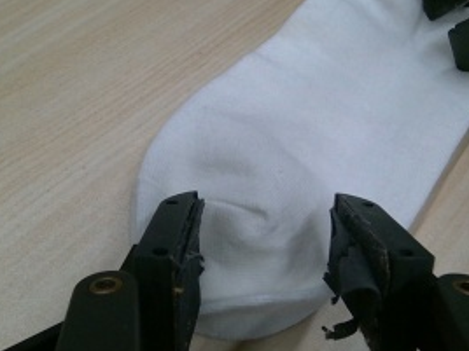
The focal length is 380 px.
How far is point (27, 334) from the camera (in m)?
0.10
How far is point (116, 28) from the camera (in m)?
0.15
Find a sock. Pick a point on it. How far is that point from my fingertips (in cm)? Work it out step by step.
Where the fingertips would meet: at (267, 231), depth ≈ 11.4 cm
Sock: at (338, 112), depth ≈ 14.0 cm
Forward = object depth - fingertip depth = 14.0 - 11.4 = 2.6 cm
Right of the fingertips ≈ 2.9 cm
Down from the fingertips ≈ -4.2 cm
Straight-line distance = √(forward² + right² + down²) = √(2.6² + 2.9² + (-4.2)²) = 5.7 cm
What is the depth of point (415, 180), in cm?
13.4
